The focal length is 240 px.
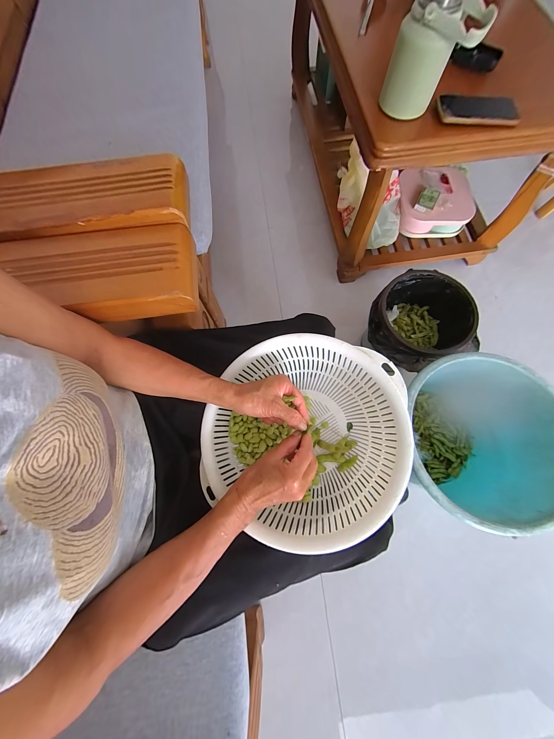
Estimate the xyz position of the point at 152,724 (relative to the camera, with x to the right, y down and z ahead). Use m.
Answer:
(-0.147, 0.420, 0.289)

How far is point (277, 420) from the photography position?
0.345m

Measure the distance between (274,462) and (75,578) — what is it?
0.624 ft

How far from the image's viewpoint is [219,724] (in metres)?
0.284

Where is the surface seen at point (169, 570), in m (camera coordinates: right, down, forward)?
(-0.108, 0.202, 0.246)

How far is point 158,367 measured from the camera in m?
0.308

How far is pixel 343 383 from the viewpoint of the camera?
0.391 metres

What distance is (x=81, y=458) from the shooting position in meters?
0.198

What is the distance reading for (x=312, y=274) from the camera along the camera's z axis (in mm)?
1012

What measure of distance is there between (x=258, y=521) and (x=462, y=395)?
616mm

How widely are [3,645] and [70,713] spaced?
0.111 m

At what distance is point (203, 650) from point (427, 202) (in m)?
1.181

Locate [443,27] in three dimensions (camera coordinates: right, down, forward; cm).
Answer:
(26.6, -54.4, 38.9)

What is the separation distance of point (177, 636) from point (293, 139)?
6.141 ft

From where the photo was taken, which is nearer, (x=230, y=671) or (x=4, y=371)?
(x=4, y=371)

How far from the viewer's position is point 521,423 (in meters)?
0.553

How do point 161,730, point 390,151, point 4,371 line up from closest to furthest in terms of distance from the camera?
point 4,371 → point 161,730 → point 390,151

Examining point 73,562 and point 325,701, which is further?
point 325,701

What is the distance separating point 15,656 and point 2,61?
4.277 ft

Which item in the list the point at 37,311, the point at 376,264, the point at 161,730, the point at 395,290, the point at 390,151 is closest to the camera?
the point at 37,311

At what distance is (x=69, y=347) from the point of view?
0.826ft

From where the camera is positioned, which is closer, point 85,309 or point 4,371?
point 4,371

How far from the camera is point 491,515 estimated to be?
1.558 feet
